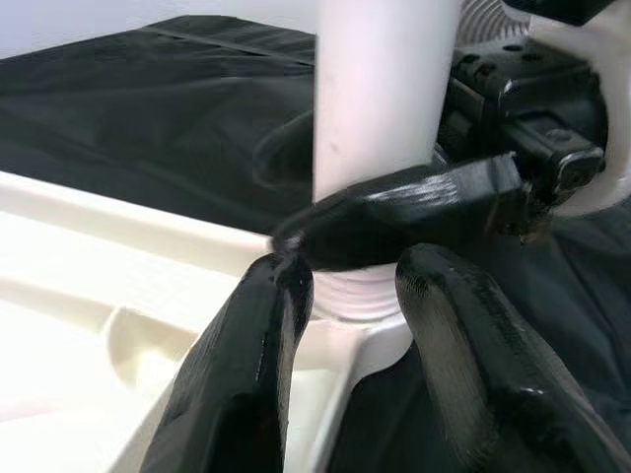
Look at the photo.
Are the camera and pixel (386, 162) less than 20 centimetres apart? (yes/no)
yes
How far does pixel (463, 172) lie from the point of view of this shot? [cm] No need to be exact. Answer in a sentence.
The camera is 10 centimetres from pixel (463, 172).
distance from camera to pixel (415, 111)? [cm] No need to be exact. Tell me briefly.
Around 11 centimetres.
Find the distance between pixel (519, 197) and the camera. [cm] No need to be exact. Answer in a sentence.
Pixel (519, 197) sits about 11 centimetres away.
